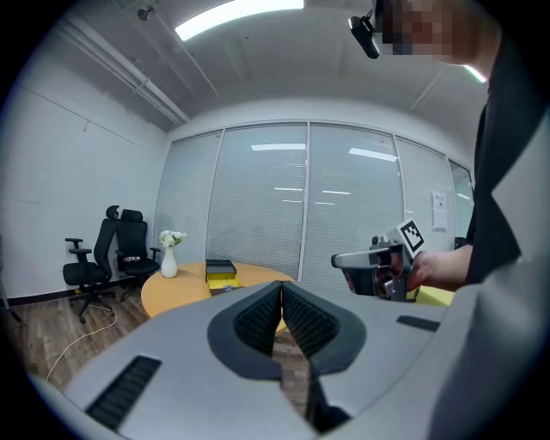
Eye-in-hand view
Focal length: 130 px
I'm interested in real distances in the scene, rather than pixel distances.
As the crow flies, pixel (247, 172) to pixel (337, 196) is 0.99 metres.
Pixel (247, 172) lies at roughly 1.38 metres from the camera.
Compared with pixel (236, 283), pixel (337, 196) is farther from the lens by 0.43 metres.
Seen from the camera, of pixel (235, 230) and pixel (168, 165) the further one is pixel (168, 165).
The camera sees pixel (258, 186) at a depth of 1.35 metres.
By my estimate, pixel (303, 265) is 1.21 metres from the camera.
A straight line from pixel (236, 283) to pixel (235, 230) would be 0.67 metres long.
